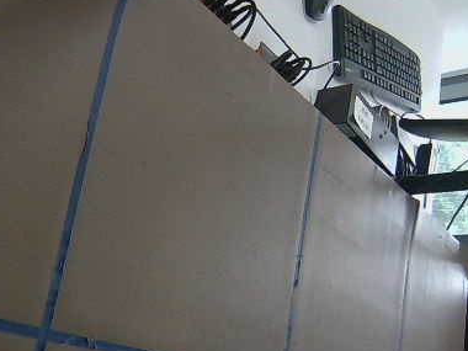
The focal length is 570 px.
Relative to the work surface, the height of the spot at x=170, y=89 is 0 millimetres.
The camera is 405 millimetres above the work surface.
